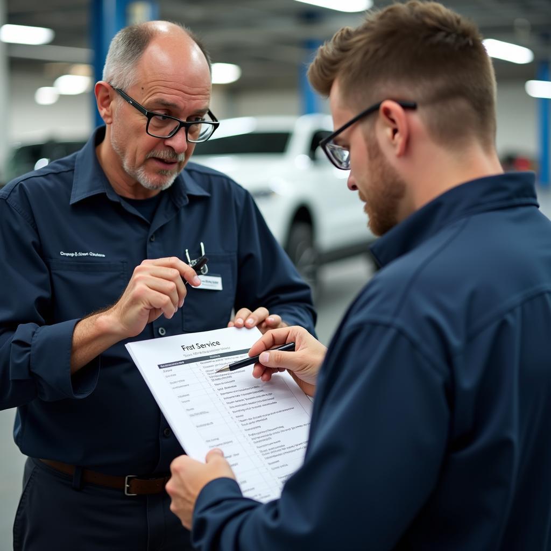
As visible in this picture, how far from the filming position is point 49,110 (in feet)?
78.3

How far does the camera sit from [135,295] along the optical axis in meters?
1.39

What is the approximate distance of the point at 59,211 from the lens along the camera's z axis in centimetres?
166

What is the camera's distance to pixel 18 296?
154cm

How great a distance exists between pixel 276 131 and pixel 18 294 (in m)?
5.23

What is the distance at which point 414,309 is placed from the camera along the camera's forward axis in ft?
2.82

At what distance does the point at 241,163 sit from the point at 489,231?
507cm

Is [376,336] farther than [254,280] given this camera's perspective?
No

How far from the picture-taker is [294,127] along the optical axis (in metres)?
6.52

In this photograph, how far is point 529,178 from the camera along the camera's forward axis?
102cm

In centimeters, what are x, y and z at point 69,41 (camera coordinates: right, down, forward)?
(-512, -580, 1650)

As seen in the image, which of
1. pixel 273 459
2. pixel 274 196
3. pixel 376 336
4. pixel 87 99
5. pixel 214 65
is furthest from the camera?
pixel 87 99

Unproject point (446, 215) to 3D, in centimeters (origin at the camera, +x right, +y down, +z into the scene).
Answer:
(25, -9, 96)

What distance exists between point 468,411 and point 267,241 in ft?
3.94

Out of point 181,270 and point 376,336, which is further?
point 181,270

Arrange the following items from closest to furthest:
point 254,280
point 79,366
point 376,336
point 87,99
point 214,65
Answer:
point 376,336, point 79,366, point 254,280, point 214,65, point 87,99

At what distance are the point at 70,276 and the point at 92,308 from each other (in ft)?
0.32

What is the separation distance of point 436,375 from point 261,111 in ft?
95.4

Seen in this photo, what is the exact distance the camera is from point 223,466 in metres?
1.09

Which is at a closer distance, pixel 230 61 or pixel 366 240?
pixel 366 240

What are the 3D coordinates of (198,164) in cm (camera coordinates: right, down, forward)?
(-23, -33, 201)

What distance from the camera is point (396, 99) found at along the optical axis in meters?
0.98

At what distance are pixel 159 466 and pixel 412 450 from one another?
945 millimetres
